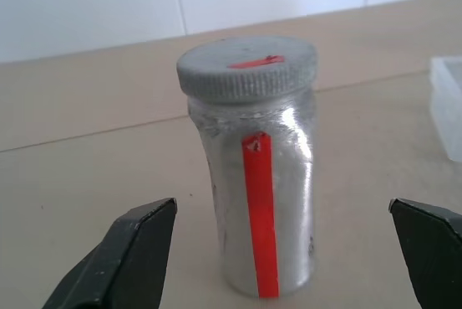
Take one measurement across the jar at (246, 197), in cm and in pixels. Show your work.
Physical span ≈ 12.6 cm
Endpoints: (246, 37), (246, 294)
Span in pixels = 294 − 37 = 257 px
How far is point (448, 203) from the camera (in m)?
0.224
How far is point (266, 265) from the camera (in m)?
0.162
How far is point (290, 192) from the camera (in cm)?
13.8
